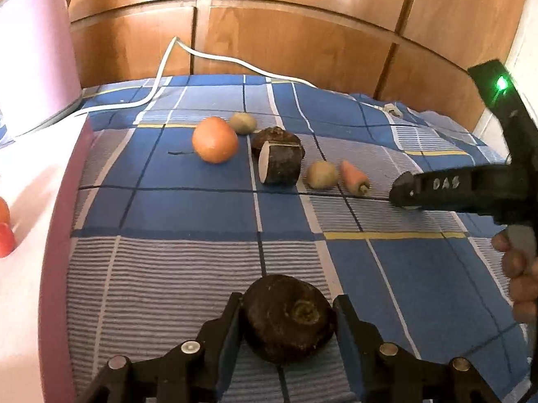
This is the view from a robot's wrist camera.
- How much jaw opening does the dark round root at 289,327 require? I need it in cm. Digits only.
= 3.9
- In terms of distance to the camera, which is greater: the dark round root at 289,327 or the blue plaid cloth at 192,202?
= blue plaid cloth
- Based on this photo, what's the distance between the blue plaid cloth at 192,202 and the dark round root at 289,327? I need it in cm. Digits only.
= 11.9
